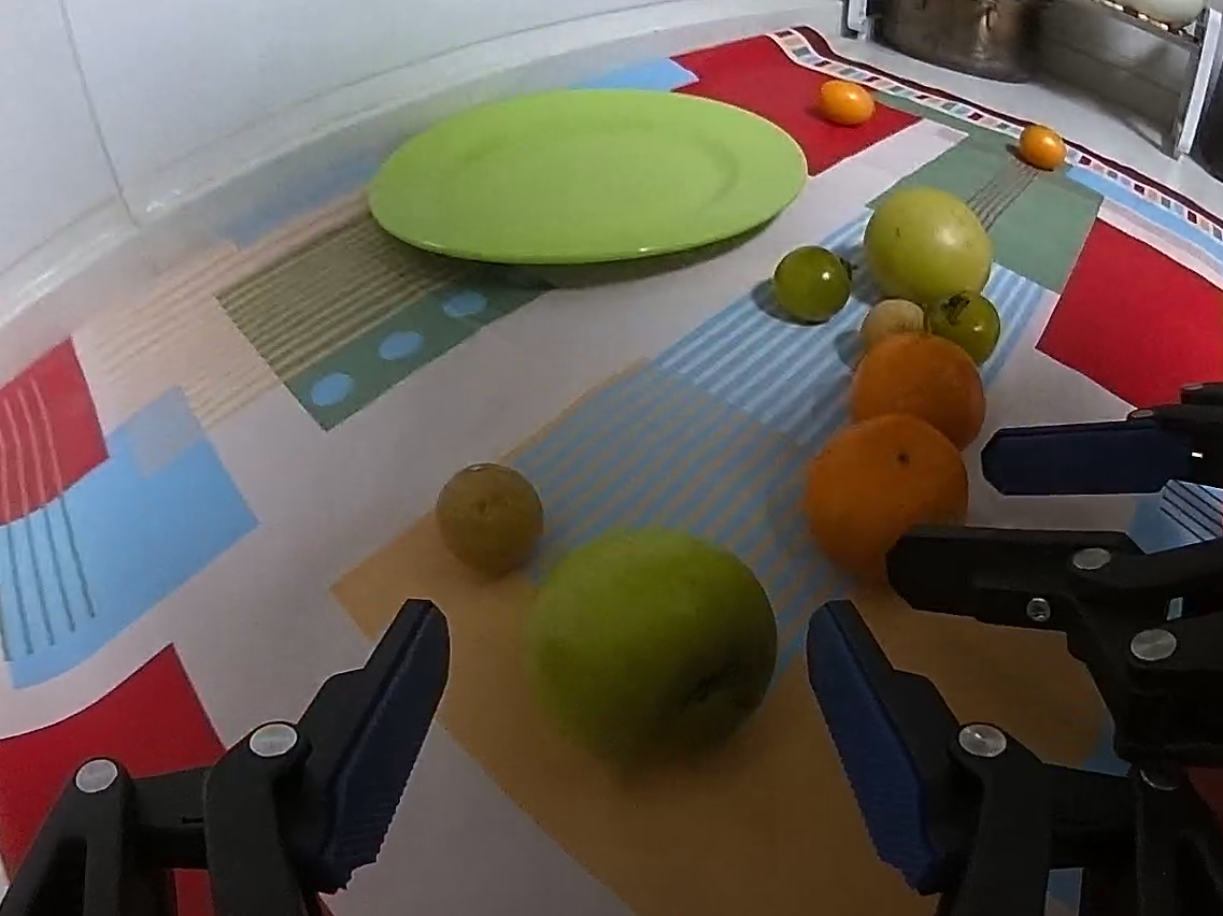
[request] If this photo were printed on clear film and viewed from the back, would the large green fruit at <926, 245> be on the right or left of the green apple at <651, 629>?
[reply] left
[request] If the camera moved only as far as the green apple is away, would it still fall short of the large green fruit at <926, 245>?
[reply] yes
[request] The arm must reach the green apple, starting from the large green fruit at <926, 245>; which direction across the image is that, right or left?
[reply] left
[request] Does `assert z(the large green fruit at <926, 245>) <= z(the green apple)` pass, with z the distance along the camera's optical axis?
[reply] no
